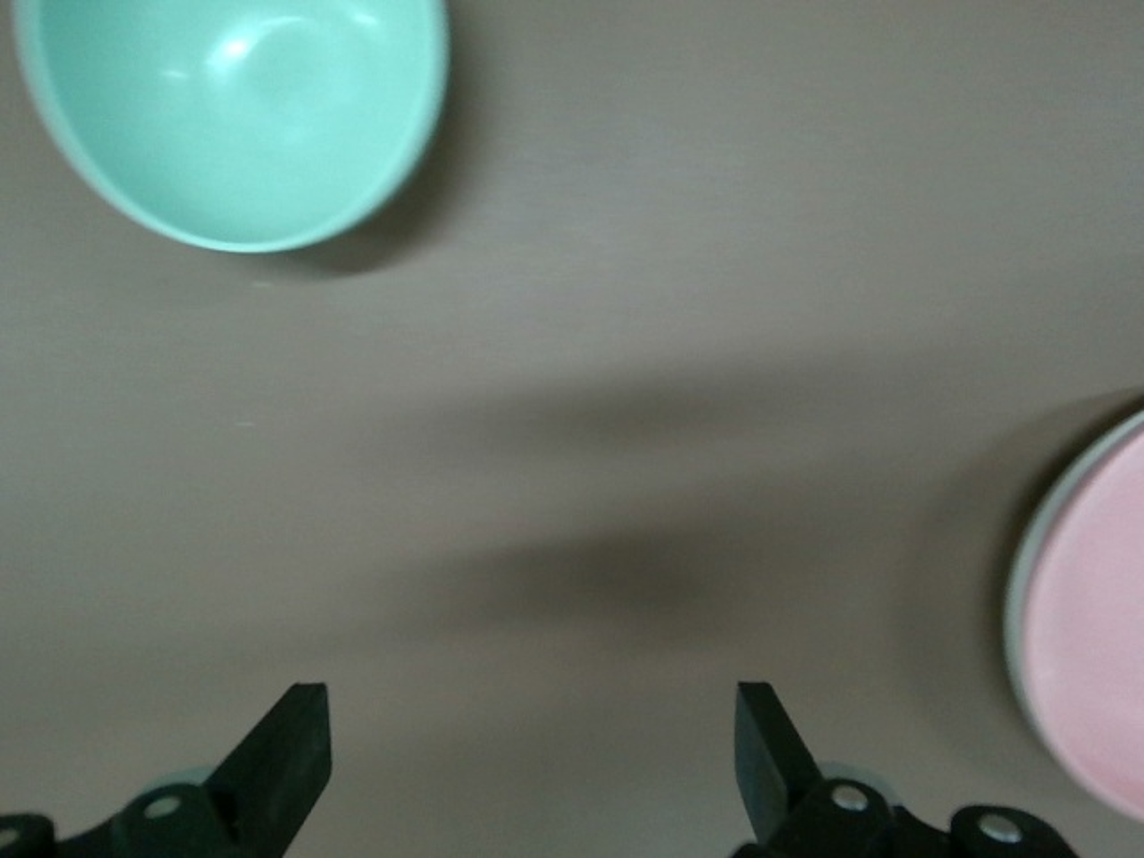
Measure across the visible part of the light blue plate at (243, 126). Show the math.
Real size ~ 12.5 cm
Edges: (47, 126), (433, 126)
Size in the image = 433 - 47 = 386 px
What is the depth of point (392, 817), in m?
0.341
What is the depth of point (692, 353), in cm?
29.3
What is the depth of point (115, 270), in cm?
29.4
